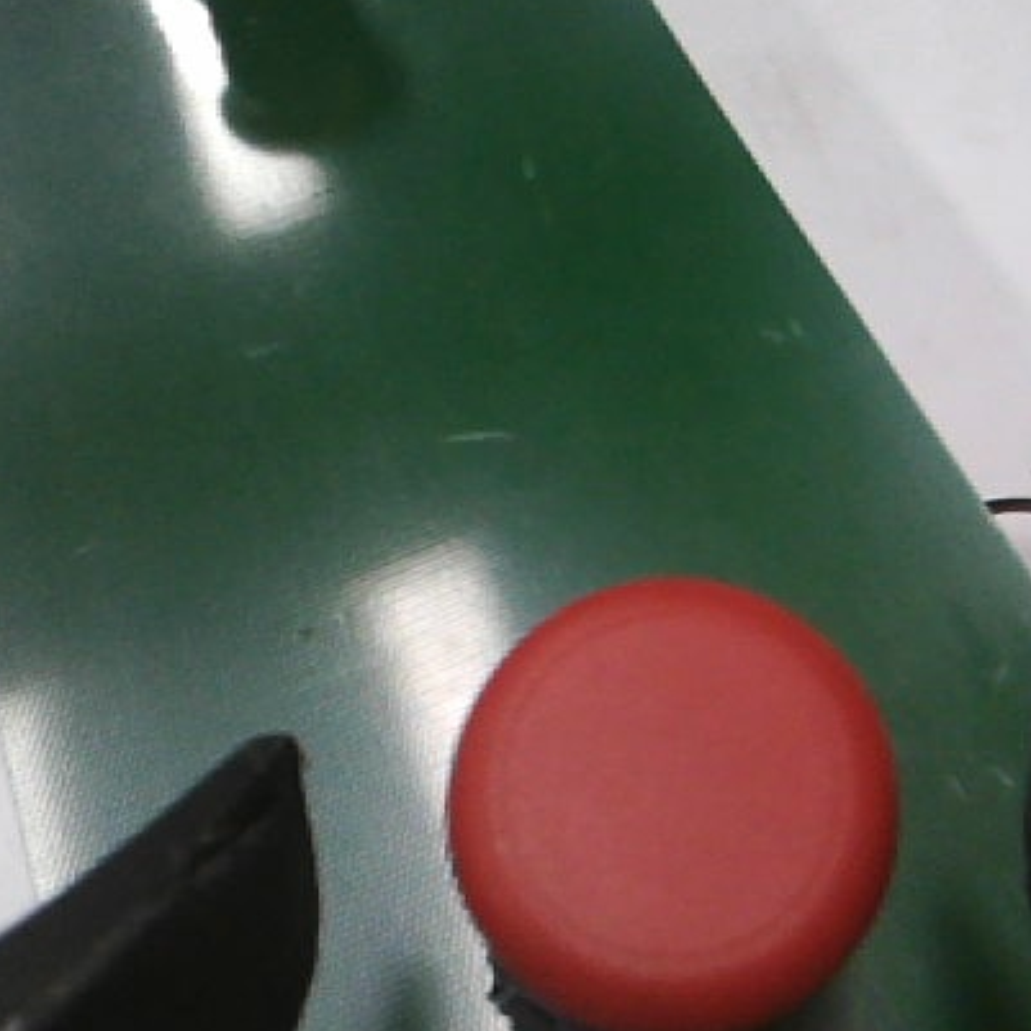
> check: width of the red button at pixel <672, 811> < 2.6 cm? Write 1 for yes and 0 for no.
0
